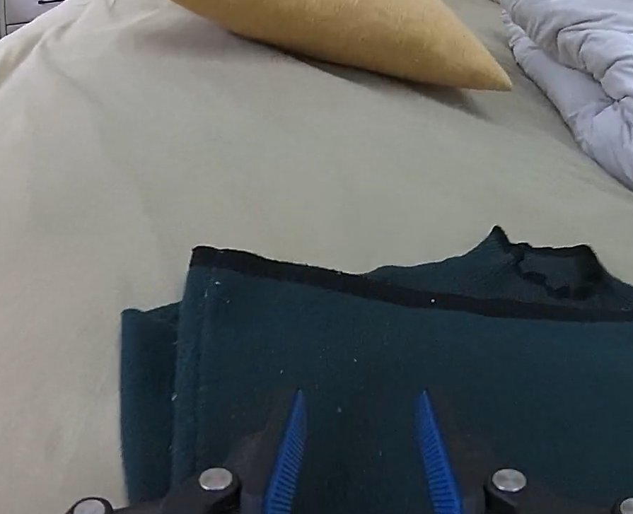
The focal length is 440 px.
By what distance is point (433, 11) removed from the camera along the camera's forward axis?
40.1 centimetres

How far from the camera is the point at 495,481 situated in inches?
2.76

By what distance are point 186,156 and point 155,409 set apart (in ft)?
0.563

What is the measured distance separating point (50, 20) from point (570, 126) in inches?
29.49

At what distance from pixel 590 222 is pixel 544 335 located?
17.7 centimetres

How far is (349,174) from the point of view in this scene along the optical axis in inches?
11.64

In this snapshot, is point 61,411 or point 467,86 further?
point 467,86

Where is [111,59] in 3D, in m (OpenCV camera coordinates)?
(-0.203, -0.193, 0.358)

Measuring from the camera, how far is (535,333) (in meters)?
0.224

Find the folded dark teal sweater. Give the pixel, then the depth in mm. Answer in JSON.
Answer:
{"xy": [466, 397], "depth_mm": 186}

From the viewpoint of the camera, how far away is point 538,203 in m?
0.334

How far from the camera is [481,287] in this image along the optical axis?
24.1 cm

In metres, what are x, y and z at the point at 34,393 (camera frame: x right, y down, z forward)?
(-0.118, 0.053, 0.145)

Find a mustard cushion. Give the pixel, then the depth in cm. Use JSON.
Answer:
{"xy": [324, 8], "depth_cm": 37.3}

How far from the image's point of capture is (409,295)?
0.222 meters

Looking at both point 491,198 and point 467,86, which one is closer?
point 491,198

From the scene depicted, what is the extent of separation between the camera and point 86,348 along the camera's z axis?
166mm

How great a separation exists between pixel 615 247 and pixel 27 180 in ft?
1.502

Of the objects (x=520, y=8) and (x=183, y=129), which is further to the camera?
(x=520, y=8)

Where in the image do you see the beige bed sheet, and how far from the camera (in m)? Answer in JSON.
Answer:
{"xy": [6, 256], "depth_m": 0.186}
